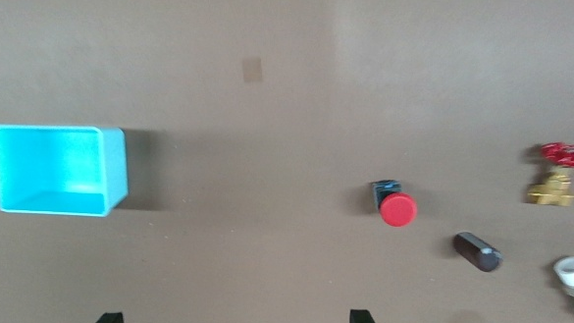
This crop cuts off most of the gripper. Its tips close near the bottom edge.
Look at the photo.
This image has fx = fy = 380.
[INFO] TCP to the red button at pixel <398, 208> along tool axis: 25.2 centimeters
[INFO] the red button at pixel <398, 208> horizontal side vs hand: Right
